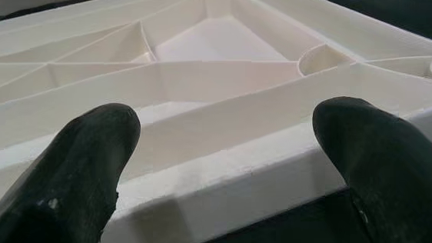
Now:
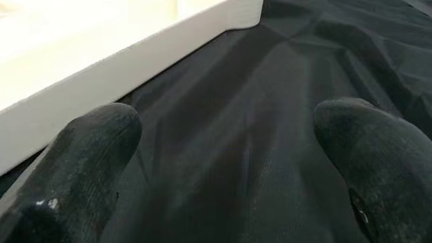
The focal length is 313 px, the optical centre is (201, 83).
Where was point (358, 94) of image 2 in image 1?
out of view
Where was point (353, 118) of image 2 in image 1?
on the gripper
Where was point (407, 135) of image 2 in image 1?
on the gripper
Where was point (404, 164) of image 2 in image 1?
on the gripper
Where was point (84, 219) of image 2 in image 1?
on the gripper
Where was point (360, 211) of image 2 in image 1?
on the gripper
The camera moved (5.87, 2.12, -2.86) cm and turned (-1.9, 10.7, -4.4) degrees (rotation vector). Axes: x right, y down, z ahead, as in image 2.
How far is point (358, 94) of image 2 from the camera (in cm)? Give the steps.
Match in image 1: out of view, so can't triangulate
Depth ≈ 20.7 cm
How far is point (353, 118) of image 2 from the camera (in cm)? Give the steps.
Match in image 1: it moves with the camera, so can't triangulate
Depth ≈ 8.2 cm
